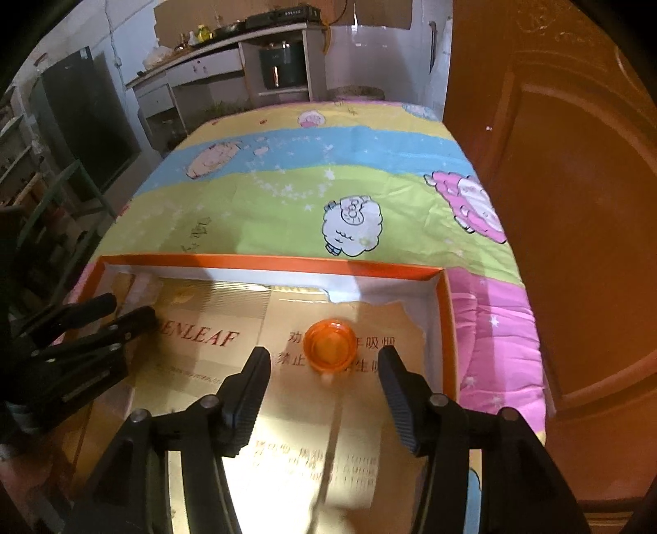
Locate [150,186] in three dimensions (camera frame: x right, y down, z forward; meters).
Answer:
(-0.276, -0.157, 0.301)

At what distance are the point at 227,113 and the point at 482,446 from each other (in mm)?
1784

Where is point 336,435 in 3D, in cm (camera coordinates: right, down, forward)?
(0.5, 8.1, 12.1)

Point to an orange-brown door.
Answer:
[567,206]

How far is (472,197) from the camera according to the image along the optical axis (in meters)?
0.218

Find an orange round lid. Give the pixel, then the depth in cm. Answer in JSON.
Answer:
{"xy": [331, 346], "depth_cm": 14.1}

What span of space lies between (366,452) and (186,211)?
281 mm

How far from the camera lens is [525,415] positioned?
0.112 meters

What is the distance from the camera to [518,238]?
0.349m

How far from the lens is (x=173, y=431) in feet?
0.206

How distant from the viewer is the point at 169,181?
11.59 inches

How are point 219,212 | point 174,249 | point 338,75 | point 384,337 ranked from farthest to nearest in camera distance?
point 338,75 > point 219,212 > point 174,249 > point 384,337

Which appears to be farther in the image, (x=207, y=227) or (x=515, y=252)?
(x=515, y=252)

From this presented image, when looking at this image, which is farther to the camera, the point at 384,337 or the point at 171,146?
the point at 171,146

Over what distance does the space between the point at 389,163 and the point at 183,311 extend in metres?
0.252

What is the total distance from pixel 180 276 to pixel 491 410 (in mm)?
245

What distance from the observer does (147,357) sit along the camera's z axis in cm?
15.1

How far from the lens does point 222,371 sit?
0.144m

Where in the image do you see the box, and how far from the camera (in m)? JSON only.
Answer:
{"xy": [271, 261], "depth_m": 0.152}

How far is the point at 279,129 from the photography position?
13.11 inches
